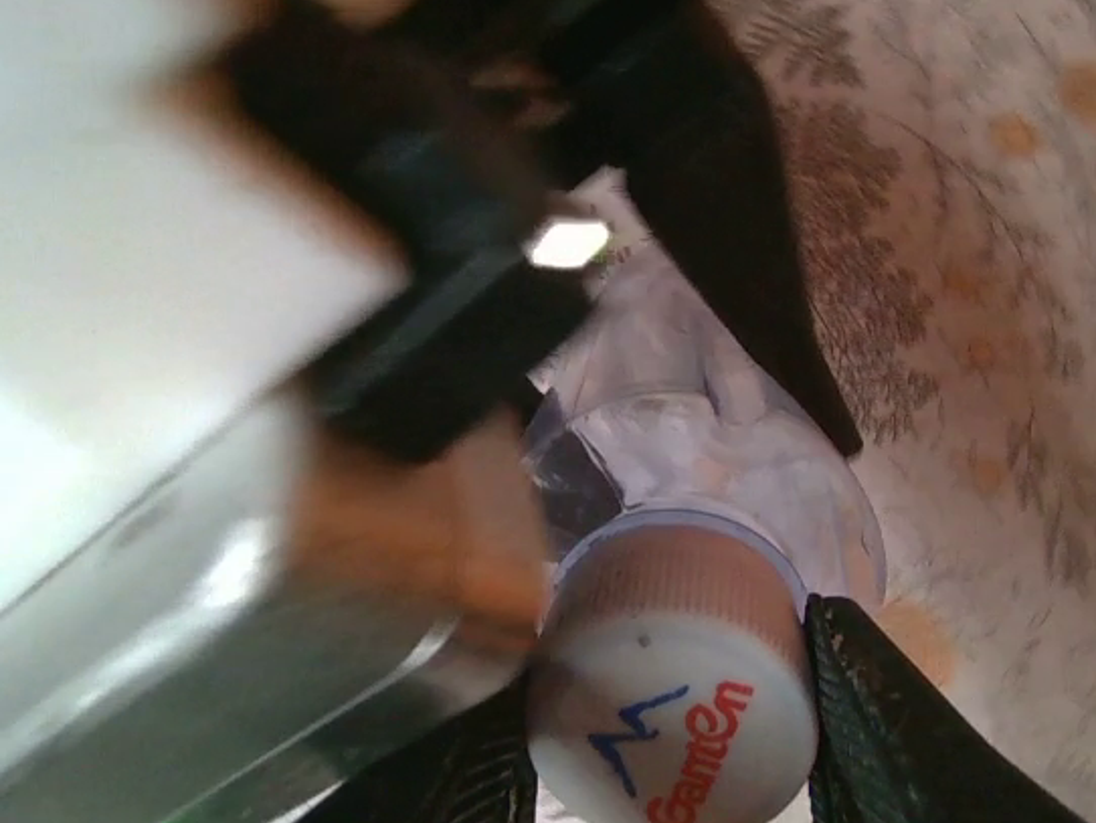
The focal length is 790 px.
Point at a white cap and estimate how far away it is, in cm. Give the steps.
Position in the image: (672, 718)
Endpoints: (530, 685), (809, 685)
Span in the image = 809 - 530 = 279 px
Actual span: about 3.0 cm
Distance from the camera = focal length * actual span / span in the image = 790 * 3.0 / 279 = 8.5 cm
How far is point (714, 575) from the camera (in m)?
0.088
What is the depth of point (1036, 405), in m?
0.301
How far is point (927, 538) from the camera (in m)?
0.292
